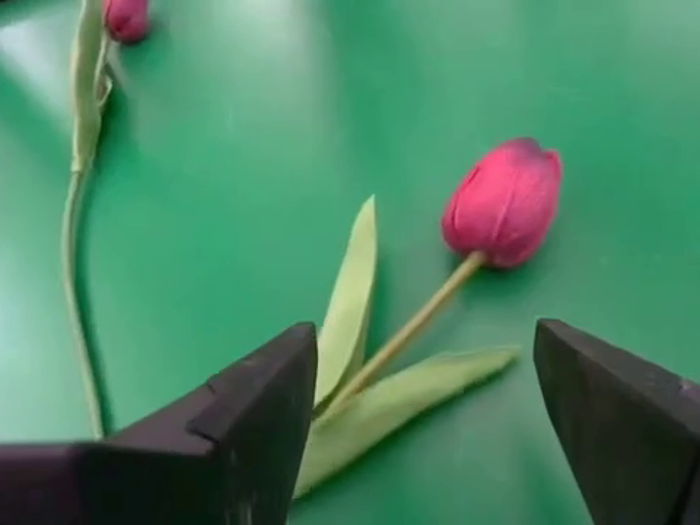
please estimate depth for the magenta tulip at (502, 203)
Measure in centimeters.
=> 13.8 cm
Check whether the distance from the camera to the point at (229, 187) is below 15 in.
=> yes
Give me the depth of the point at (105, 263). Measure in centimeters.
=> 21.4 cm
